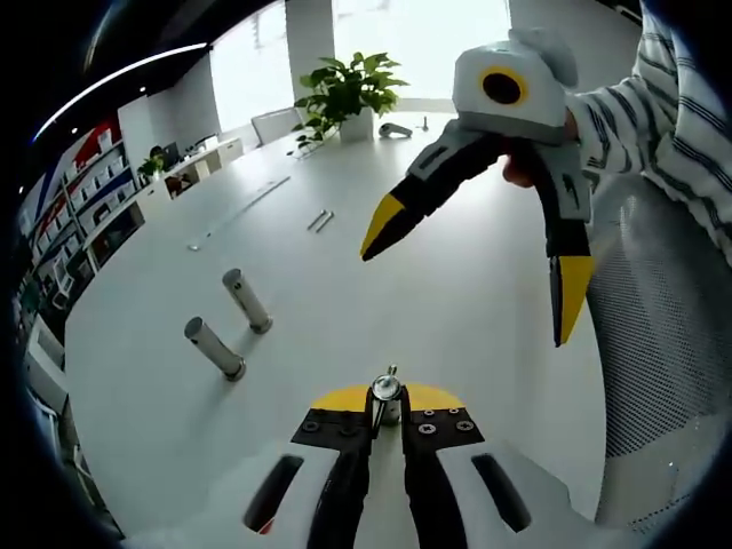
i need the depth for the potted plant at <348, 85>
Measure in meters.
~0.62 meters
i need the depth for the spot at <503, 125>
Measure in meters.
~0.12 meters
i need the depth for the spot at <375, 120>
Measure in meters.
~0.82 meters
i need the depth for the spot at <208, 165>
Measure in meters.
~2.22 meters
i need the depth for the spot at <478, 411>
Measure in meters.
~0.15 meters
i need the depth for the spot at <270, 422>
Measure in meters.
~0.14 meters
